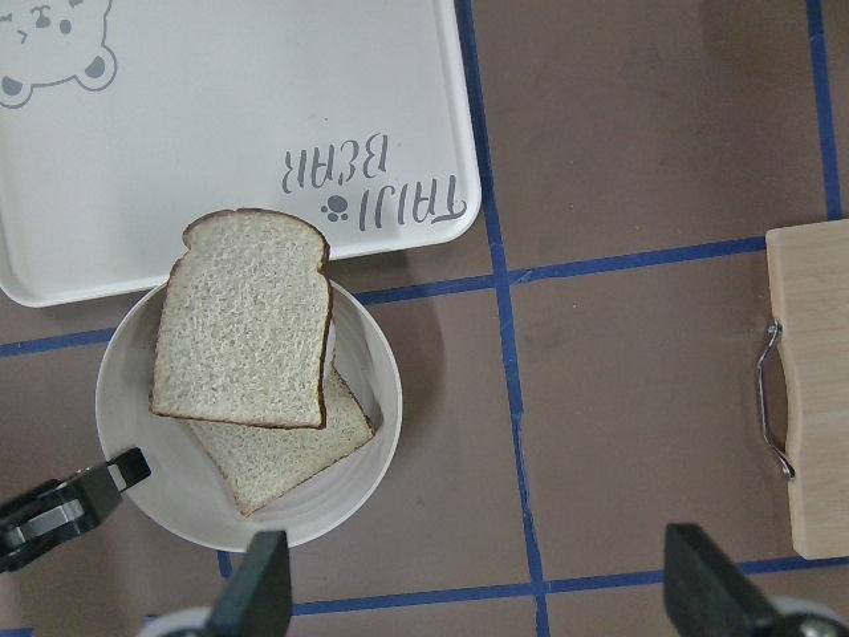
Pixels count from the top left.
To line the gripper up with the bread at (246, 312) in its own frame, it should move 12.4 cm to the left and 3.7 cm up.
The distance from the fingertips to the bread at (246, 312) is 25.8 cm.
